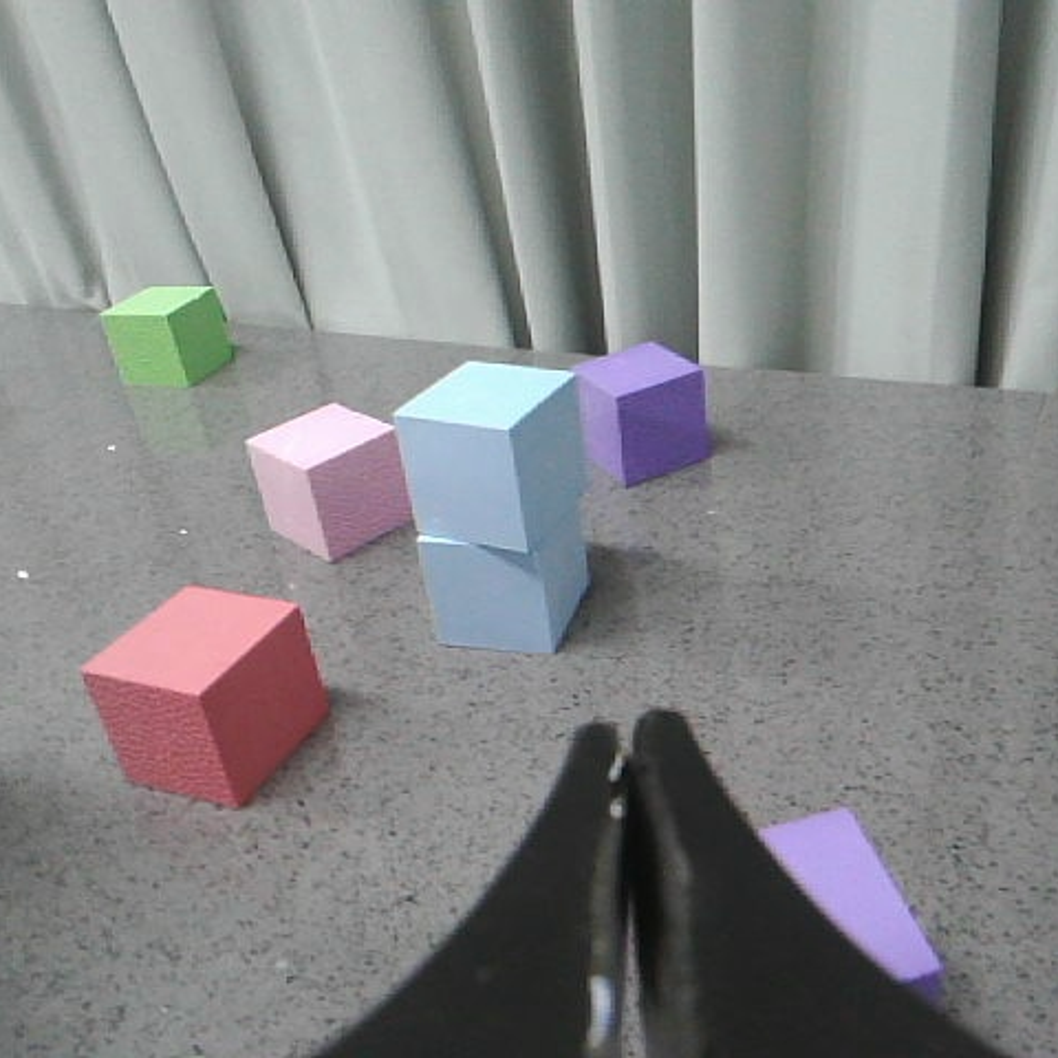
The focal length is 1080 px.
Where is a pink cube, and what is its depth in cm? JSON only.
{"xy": [327, 468], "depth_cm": 58.1}
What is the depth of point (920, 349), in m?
0.725
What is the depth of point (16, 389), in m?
0.881
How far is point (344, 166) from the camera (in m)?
0.861
